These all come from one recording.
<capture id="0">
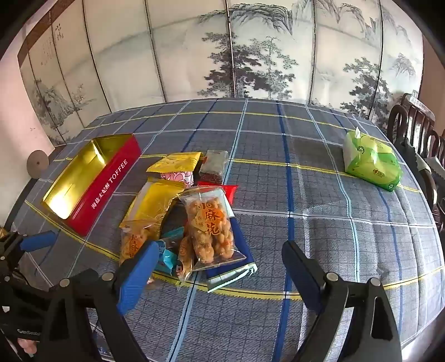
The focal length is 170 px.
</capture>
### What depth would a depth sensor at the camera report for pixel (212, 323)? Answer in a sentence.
Pixel (212, 323) sits about 14.3 cm away.

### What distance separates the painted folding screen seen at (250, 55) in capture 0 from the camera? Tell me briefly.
Close to 71.4 cm.

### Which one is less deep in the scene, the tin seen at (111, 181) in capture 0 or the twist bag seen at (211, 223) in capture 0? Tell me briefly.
The twist bag, I think.

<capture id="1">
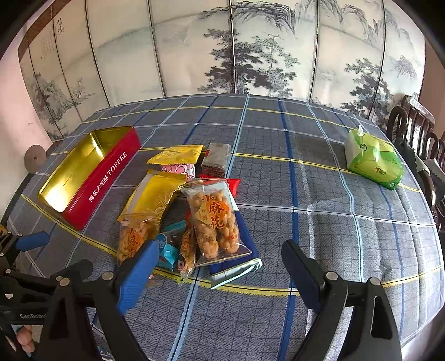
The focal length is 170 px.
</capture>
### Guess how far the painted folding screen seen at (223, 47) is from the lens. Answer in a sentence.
The depth is 69.4 cm.

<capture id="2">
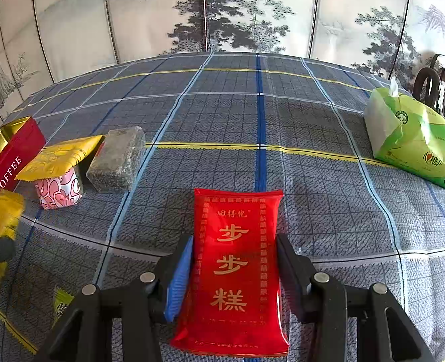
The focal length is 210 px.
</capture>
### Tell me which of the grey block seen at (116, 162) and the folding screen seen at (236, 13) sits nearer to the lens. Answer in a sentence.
That would be the grey block.

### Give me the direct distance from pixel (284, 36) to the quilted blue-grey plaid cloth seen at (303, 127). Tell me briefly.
Approximately 81.9 cm.

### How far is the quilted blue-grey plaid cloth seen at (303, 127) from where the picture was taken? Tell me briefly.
20.7 cm, roughly.

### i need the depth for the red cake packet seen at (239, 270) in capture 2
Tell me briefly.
10.4 cm.

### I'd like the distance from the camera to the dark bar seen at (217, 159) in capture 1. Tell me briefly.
Approximately 25.3 cm.

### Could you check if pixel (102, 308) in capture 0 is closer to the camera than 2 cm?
No.

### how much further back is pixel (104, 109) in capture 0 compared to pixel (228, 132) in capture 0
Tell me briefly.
Just about 68.0 cm.

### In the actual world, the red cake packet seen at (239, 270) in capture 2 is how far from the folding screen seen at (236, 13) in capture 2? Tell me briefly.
Somewhere around 93.7 cm.

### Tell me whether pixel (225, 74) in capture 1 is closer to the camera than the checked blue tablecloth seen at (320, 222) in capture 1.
No.

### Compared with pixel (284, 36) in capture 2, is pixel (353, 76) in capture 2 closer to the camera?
Yes.

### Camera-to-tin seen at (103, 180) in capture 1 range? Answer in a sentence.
I'd say 25.2 cm.

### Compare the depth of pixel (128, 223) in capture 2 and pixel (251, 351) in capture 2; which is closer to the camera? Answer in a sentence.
It looks like pixel (251, 351) in capture 2 is nearer.

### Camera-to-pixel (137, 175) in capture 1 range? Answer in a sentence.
The depth is 28.2 cm.

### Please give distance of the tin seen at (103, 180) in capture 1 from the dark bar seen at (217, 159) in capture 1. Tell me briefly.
Roughly 20.4 cm.

